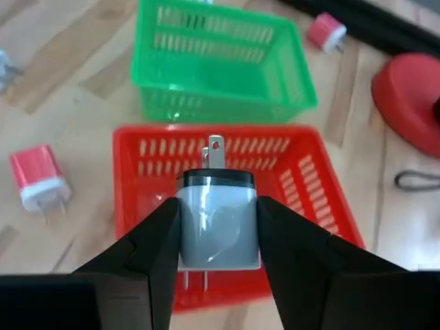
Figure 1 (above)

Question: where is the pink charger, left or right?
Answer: right

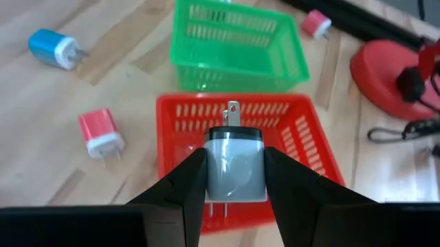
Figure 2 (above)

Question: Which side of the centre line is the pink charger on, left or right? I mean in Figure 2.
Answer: right

